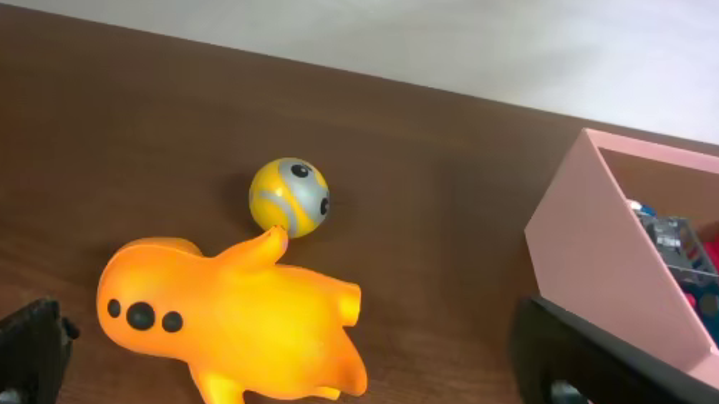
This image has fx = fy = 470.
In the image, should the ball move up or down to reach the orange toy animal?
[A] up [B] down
[B]

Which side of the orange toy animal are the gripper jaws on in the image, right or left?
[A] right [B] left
[A]

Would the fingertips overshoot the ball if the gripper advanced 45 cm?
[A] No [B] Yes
[B]

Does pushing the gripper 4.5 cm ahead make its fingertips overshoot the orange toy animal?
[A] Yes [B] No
[B]

